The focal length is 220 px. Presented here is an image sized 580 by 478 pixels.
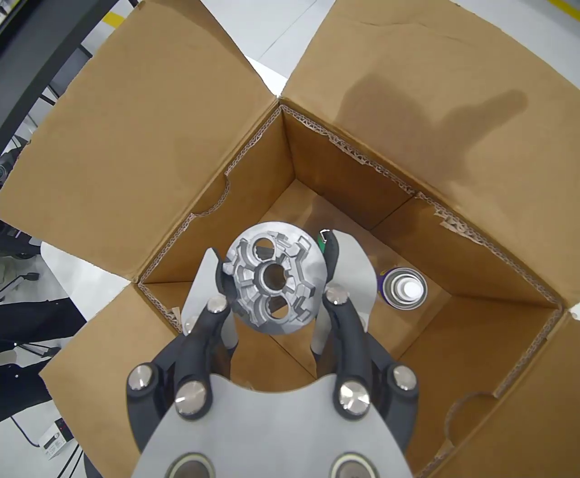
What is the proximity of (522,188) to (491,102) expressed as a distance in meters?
0.066

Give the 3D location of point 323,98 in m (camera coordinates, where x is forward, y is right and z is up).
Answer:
(0.189, 0.033, 0.126)

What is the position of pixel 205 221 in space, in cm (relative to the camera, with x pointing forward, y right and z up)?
(23.5, -8.7, 2.0)

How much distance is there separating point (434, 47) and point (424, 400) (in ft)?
1.049

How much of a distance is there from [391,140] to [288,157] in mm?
144

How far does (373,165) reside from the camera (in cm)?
19.0

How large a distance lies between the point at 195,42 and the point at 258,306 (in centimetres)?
20.2

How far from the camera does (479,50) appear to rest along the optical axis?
139 millimetres

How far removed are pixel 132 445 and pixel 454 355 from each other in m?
0.309

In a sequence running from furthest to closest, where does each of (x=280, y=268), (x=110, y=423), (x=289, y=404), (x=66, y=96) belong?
(x=110, y=423) > (x=66, y=96) > (x=280, y=268) > (x=289, y=404)

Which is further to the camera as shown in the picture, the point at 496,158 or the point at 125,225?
the point at 125,225

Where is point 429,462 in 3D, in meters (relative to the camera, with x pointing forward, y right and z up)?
(0.166, 0.117, -0.181)

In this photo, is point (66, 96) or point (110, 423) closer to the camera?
point (66, 96)

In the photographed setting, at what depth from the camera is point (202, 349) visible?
71mm

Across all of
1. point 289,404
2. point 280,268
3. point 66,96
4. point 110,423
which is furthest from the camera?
point 110,423

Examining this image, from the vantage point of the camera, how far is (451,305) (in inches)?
11.26

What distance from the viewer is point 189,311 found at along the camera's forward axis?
0.301 feet

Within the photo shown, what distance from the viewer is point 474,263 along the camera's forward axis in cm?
19.6

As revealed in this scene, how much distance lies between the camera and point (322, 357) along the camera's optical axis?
0.081 metres

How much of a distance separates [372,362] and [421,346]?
0.273 m

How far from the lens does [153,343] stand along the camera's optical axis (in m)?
0.189

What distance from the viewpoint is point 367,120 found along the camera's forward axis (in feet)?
0.584

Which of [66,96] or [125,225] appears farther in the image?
[125,225]
